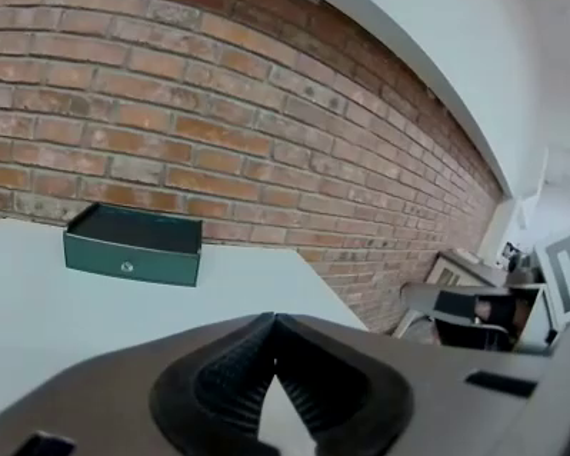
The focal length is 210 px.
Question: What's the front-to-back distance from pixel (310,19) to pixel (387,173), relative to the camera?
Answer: It's 350 mm deeper.

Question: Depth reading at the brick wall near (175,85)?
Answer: About 364 mm.

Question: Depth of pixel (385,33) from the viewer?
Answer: Around 422 mm.

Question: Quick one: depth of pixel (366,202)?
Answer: Estimated at 764 mm.

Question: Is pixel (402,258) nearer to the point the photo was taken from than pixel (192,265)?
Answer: no

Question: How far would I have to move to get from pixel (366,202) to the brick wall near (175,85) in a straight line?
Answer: It's about 695 mm.

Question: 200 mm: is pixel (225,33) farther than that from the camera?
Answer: yes

